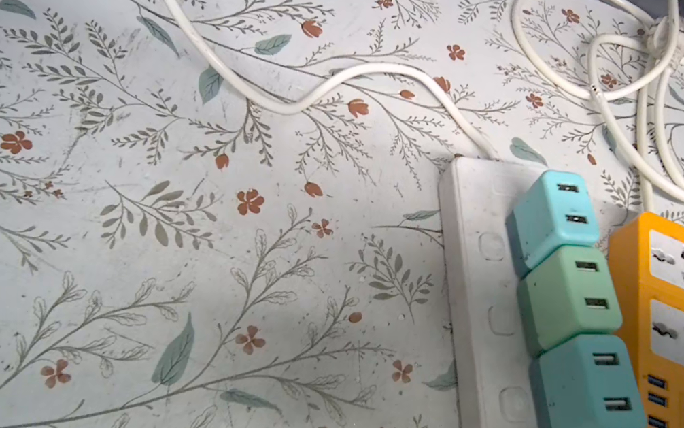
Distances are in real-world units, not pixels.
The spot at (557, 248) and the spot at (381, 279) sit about 10.0 cm from each other.
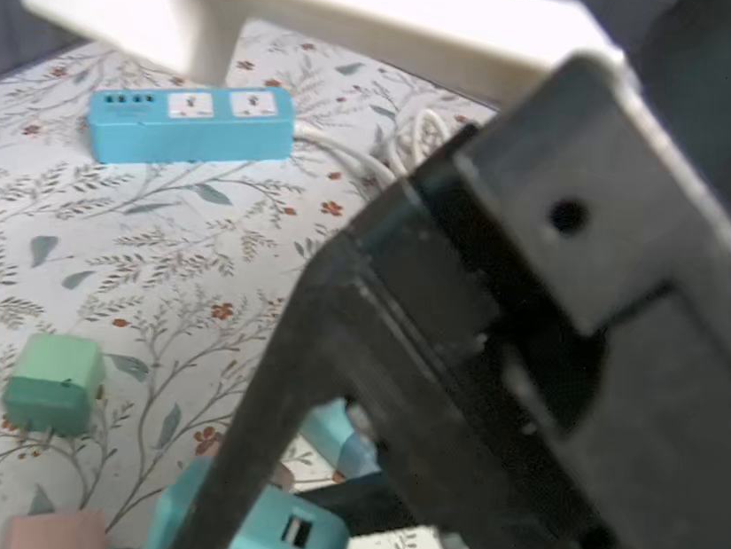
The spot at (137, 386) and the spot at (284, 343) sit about 26.7 cm from each other.
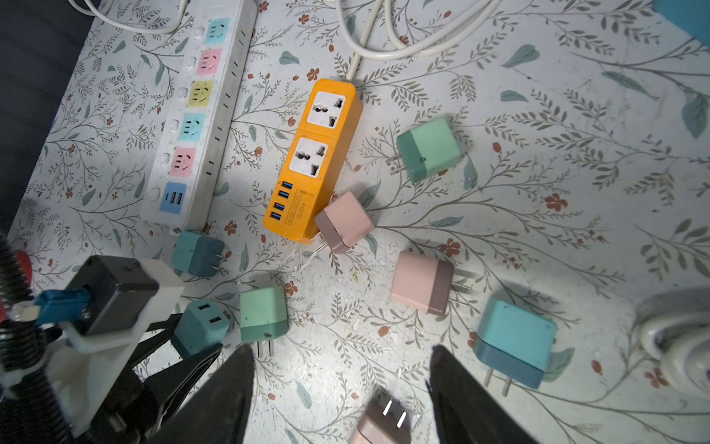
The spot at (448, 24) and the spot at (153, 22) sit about 47.9 cm from each other.
